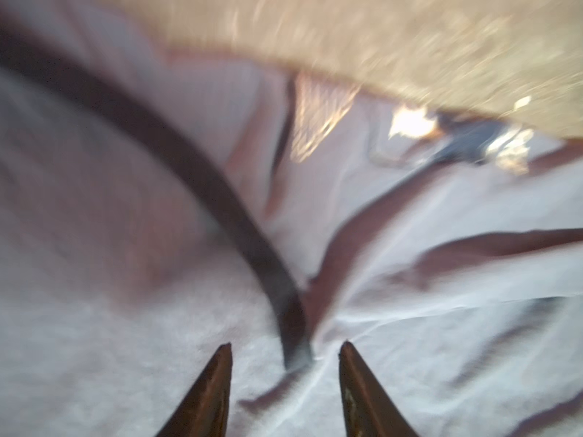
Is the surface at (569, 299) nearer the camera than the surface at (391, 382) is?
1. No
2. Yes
1.
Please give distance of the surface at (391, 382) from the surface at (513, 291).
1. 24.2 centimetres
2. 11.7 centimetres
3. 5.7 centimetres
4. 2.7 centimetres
2.
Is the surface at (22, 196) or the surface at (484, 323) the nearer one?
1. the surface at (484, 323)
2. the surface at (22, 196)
2.
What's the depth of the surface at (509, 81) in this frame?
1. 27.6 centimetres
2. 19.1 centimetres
2.
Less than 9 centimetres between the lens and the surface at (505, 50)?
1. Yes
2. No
2.
